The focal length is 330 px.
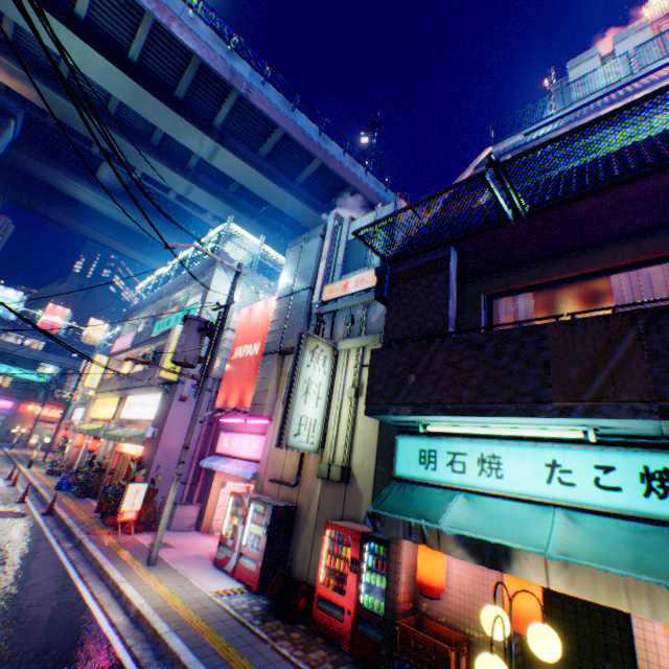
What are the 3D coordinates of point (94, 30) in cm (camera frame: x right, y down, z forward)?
(-1379, -1746, 1923)

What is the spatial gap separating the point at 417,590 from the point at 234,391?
10482mm

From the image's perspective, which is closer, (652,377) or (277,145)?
(652,377)

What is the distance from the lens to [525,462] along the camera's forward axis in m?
4.82

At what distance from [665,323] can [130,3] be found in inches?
1082

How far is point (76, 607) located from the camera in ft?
22.8

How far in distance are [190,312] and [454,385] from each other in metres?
15.2

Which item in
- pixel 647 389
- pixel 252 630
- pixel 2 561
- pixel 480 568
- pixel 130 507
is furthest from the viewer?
pixel 130 507

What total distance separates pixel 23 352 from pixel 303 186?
49.4 meters

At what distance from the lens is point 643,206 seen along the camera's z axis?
4707 mm

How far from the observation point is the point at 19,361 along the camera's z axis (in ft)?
159

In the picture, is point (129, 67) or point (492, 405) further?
point (129, 67)

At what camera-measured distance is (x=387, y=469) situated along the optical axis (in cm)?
902

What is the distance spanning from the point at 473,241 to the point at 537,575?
485 cm

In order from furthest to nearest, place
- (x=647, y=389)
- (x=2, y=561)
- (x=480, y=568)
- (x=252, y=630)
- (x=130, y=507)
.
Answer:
(x=130, y=507)
(x=2, y=561)
(x=252, y=630)
(x=480, y=568)
(x=647, y=389)

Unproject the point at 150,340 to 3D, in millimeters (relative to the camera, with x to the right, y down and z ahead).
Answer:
(-11195, 349, 20297)

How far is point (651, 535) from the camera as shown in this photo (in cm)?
371

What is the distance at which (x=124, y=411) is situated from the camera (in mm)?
18891

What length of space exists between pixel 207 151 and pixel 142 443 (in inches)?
809

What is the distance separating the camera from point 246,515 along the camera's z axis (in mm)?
9938

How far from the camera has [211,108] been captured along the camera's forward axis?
75.5 feet

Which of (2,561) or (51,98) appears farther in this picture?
(51,98)

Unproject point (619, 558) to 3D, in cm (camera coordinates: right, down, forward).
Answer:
(307, 242, 360)
